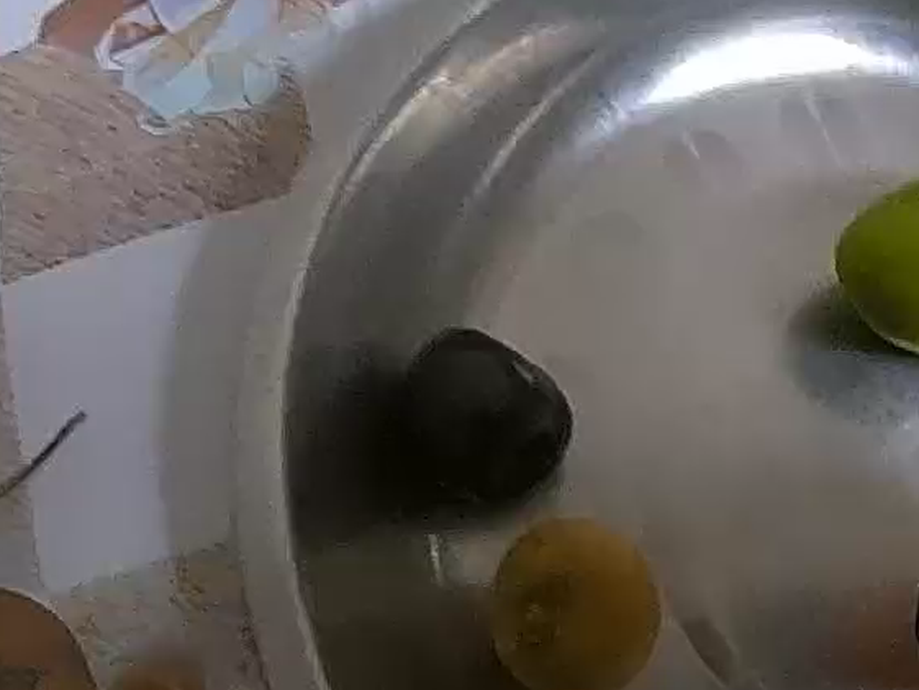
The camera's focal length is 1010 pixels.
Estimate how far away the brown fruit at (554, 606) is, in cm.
14.3
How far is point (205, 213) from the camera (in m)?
0.177
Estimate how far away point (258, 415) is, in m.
0.134
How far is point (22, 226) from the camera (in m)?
0.174
